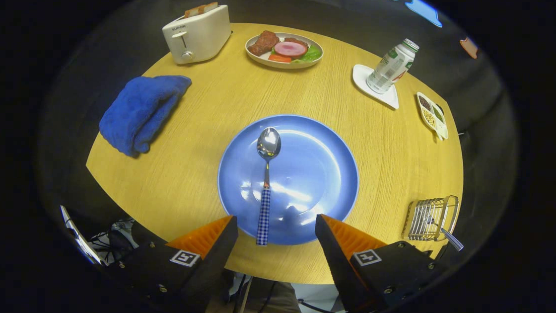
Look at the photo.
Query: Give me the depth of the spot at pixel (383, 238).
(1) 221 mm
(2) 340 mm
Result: (1)
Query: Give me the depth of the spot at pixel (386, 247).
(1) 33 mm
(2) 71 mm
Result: (2)
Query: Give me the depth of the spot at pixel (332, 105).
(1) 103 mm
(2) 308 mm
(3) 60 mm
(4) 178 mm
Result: (2)
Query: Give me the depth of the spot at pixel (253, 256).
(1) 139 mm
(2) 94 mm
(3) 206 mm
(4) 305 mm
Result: (3)
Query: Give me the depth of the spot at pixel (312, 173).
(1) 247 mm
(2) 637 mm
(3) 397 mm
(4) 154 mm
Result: (1)
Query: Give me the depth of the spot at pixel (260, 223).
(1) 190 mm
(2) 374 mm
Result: (1)
